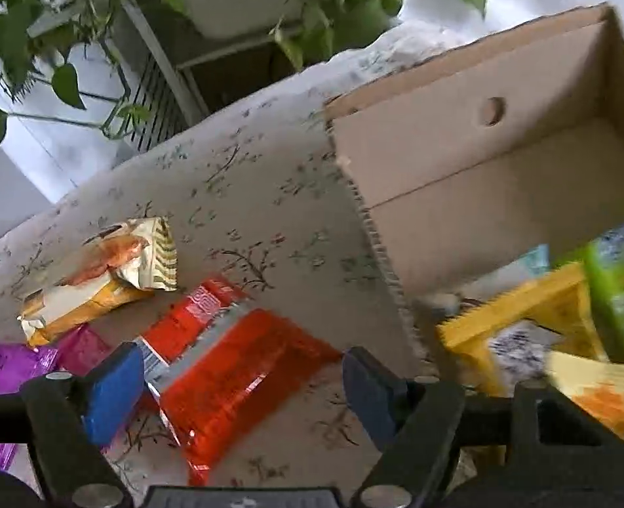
Query: Find the distance between the cardboard box at (487, 148) and the red packet at (238, 377).
A. 7.4 inches
B. 11.4 inches
Result: A
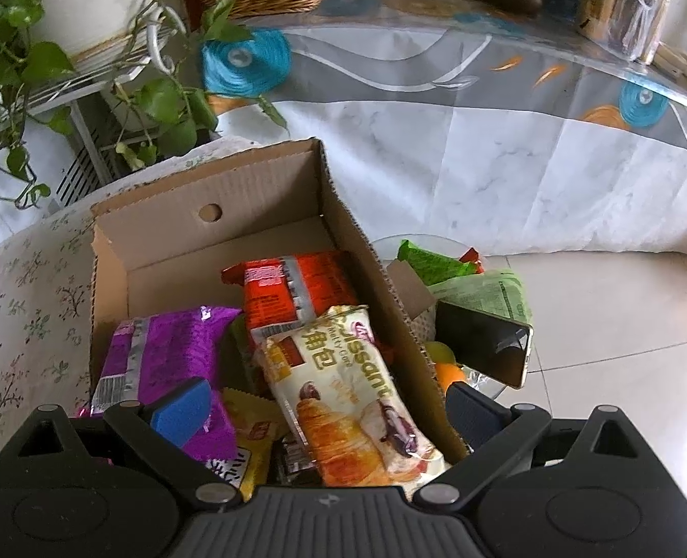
Query: Find the distance between the clothed table at (518, 140) and point (526, 450).
A. 13.4 inches
B. 20.2 inches
C. 8.9 inches
Result: B
